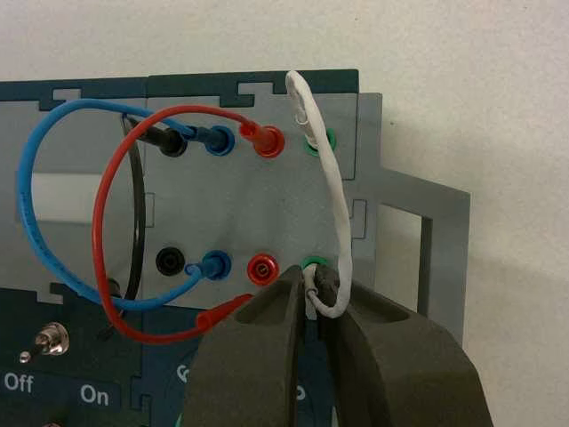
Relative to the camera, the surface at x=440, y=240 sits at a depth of 16 centimeters.
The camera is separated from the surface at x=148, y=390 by 19 centimeters.
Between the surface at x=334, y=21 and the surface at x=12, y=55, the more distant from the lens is the surface at x=12, y=55.
